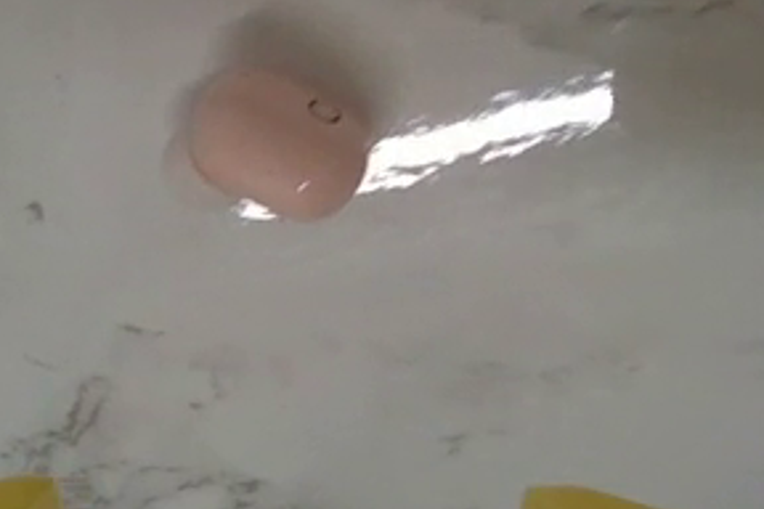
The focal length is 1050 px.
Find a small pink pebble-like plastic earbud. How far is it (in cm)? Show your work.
Pixel: (282, 147)
Endpoints: (191, 108), (361, 177)
Size in the image = √((361 − 191)² + (177 − 108)²) = 183 px
Real size ≈ 2.3 cm
Depth = focal length × real size / size in the image = 1050 × 2.3 / 183 = 13.2 cm
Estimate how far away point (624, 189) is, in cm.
12.1
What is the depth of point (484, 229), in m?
0.131
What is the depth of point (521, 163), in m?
0.124
